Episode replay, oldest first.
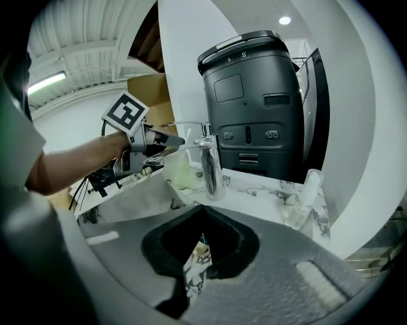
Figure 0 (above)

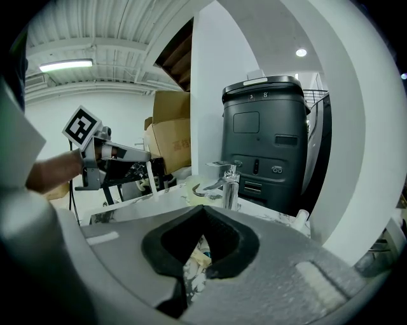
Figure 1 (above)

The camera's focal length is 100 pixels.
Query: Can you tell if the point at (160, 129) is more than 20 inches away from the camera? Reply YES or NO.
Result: YES
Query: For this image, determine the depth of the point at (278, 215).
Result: Somewhere near 7.8 inches.
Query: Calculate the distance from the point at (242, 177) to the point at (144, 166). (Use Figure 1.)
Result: approx 26.7 inches
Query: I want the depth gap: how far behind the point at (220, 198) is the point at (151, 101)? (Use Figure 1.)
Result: The point at (151, 101) is farther by 95.6 inches.
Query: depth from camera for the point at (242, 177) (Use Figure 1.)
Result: The point at (242, 177) sits about 22.2 inches away.
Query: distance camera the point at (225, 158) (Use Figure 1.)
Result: The point at (225, 158) sits about 25.3 inches away.
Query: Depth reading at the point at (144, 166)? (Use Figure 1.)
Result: That's 25.4 inches.
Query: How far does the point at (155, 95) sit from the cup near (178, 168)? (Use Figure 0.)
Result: About 27.5 inches, straight-line.
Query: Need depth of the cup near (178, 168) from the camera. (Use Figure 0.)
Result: The depth is 10.9 inches.
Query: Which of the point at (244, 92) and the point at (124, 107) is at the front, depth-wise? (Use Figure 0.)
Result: The point at (124, 107), it seems.
